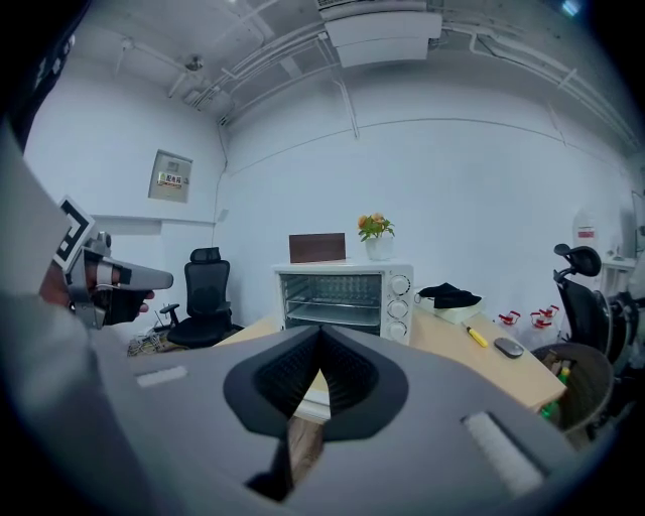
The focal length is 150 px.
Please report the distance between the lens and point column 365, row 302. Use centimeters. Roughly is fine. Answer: about 60 centimeters
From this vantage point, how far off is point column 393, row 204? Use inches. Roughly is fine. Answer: about 42 inches
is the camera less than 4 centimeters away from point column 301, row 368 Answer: no
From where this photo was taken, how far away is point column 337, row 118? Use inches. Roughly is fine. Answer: about 48 inches
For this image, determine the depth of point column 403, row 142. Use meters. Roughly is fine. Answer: about 1.01 meters
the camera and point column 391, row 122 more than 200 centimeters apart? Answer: no
